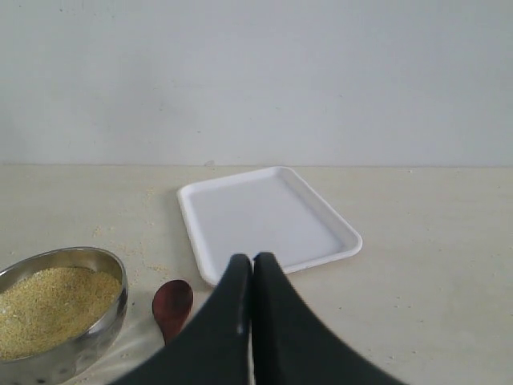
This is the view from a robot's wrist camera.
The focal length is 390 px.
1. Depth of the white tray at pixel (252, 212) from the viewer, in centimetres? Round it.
57
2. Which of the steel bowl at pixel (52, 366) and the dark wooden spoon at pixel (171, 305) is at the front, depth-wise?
steel bowl
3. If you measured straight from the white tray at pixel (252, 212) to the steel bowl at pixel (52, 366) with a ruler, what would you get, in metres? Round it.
0.32
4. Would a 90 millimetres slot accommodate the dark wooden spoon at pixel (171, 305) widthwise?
yep
